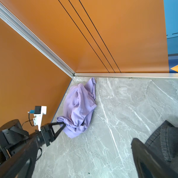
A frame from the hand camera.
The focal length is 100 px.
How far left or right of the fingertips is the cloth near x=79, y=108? 0.020 meters left
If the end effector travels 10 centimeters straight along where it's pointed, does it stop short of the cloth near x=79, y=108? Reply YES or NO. YES
